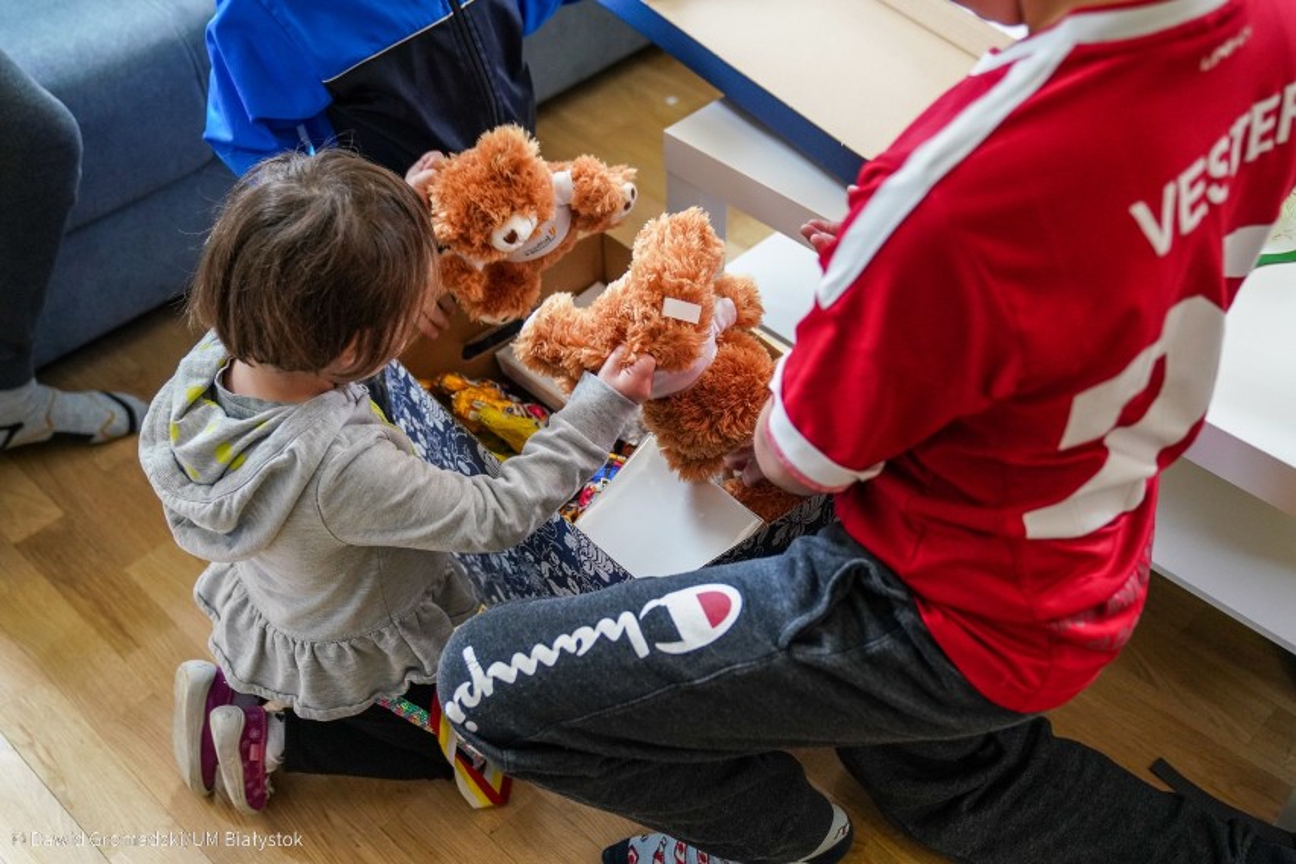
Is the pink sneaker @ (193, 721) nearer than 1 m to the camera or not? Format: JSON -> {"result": false}
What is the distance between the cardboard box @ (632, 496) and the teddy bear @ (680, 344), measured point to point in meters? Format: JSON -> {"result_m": 0.20}
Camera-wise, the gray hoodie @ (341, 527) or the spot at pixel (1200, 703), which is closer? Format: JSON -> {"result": "gray hoodie @ (341, 527)"}
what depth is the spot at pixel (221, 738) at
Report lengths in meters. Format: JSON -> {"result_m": 1.92}
